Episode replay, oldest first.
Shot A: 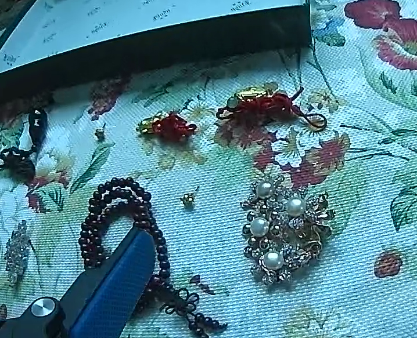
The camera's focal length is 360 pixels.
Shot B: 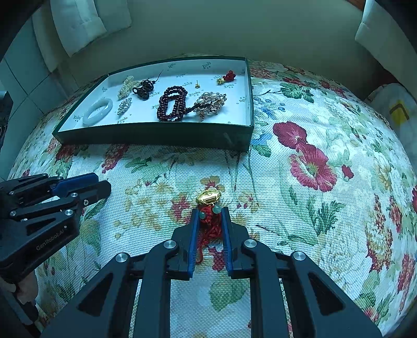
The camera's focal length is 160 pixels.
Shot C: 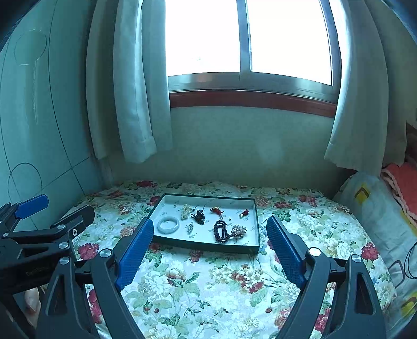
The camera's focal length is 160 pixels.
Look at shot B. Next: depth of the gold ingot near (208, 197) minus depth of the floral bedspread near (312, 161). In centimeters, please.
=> -2.1cm
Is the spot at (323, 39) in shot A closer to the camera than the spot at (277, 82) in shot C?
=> yes
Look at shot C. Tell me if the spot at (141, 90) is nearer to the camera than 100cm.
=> yes
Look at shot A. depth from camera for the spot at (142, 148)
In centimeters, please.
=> 22.7cm
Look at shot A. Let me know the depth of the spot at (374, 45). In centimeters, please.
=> 21.8cm
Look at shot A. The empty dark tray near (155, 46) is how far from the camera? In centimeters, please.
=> 24.8cm
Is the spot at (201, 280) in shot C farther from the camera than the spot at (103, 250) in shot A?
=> yes
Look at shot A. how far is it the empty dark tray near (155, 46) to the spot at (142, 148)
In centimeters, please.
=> 7.7cm
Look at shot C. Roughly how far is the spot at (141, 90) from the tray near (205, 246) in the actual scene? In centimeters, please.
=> 57.4cm
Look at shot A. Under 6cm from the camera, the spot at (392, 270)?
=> no
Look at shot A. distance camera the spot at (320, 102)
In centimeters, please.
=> 20.5cm
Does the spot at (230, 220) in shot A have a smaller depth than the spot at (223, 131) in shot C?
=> yes
